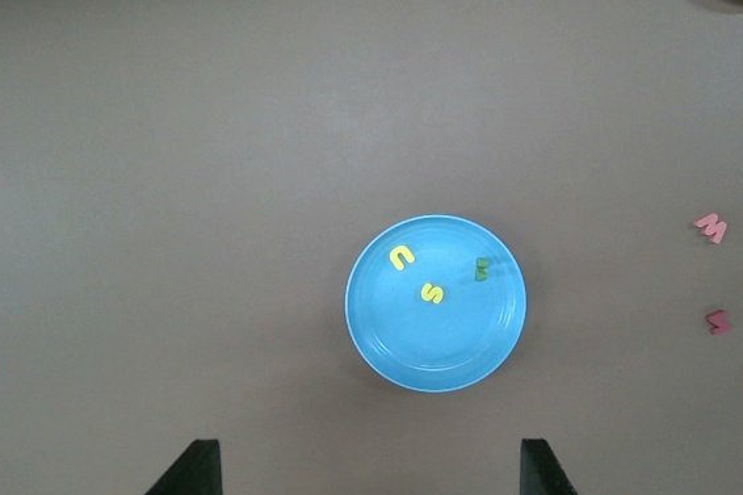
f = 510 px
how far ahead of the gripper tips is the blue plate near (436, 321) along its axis Approximately 0.41 m.
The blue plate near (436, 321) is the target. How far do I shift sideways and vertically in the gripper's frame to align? Move the gripper 0.05 m to the right and 0.04 m down.
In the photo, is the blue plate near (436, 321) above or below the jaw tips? In the photo, the blue plate near (436, 321) is above the jaw tips.
